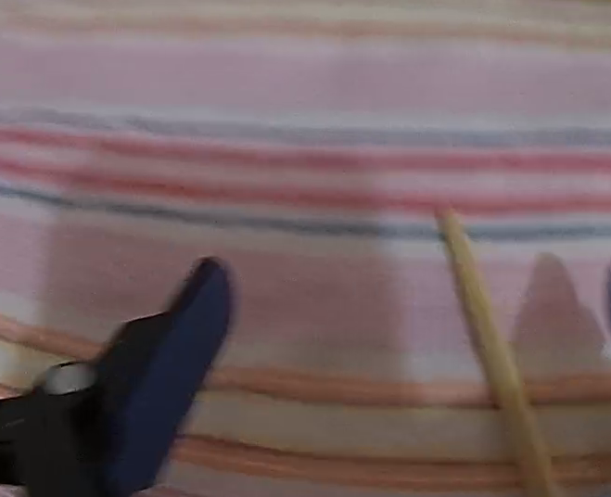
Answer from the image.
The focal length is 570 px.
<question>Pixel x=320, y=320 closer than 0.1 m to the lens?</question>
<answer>no</answer>
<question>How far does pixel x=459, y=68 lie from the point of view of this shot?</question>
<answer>The estimated depth of pixel x=459, y=68 from the camera is 17.3 cm.</answer>
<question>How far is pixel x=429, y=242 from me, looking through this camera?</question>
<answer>Seen from the camera, pixel x=429, y=242 lies at a depth of 14.8 cm.</answer>
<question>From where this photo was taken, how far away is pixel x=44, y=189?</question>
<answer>The estimated depth of pixel x=44, y=189 from the camera is 17.0 cm.</answer>
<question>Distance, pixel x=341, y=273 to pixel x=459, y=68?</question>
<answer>distance from pixel x=341, y=273 to pixel x=459, y=68 is roughly 8.0 cm</answer>
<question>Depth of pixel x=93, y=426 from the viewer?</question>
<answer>The depth of pixel x=93, y=426 is 7.7 cm.</answer>
